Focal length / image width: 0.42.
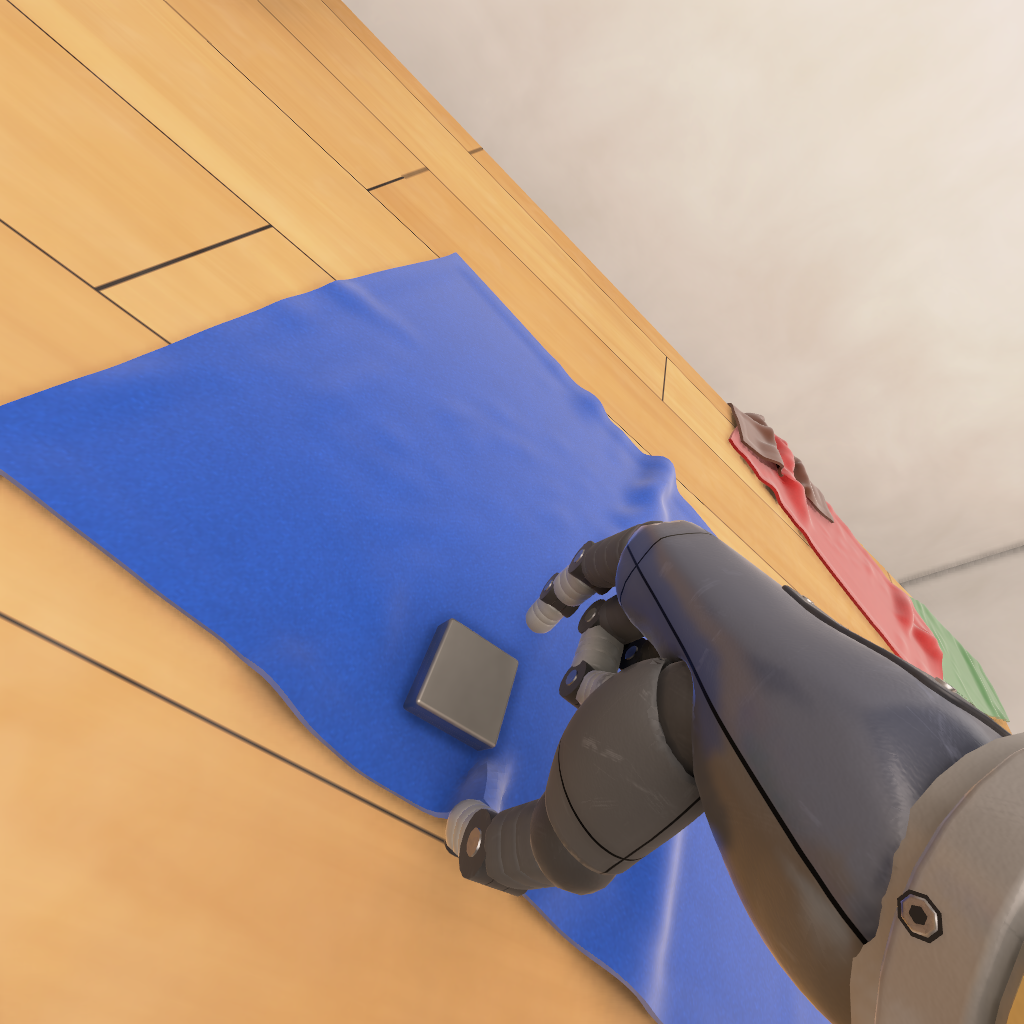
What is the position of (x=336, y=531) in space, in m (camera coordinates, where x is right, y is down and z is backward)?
(-0.087, 0.010, -0.231)

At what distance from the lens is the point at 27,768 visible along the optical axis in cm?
13.9

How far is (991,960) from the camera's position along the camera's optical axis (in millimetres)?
42

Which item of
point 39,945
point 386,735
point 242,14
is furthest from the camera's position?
point 242,14

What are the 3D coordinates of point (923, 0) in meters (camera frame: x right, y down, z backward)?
(0.781, -0.971, -0.885)

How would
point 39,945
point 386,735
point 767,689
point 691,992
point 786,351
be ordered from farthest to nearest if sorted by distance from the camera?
point 786,351
point 691,992
point 386,735
point 39,945
point 767,689

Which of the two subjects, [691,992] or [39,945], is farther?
[691,992]

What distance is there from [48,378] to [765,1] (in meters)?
1.41

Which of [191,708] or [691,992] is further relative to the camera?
[691,992]

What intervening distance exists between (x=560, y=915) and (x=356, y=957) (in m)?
0.09

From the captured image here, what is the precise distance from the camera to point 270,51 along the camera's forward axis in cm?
40.9

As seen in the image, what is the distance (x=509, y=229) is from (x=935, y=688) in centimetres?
60.2

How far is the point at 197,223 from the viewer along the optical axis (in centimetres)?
27.3

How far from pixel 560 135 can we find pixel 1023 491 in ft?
5.64

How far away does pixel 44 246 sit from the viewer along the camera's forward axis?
213 mm

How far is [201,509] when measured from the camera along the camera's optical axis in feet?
0.65

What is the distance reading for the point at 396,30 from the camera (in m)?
1.12

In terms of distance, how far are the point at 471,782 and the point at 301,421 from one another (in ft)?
0.65

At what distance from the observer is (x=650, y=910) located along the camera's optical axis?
0.23 m

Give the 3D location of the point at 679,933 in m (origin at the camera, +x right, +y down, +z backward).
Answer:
(0.088, 0.221, -0.244)

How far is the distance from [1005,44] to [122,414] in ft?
5.13

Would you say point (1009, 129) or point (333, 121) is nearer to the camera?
point (333, 121)

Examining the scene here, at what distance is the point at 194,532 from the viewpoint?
0.19 m
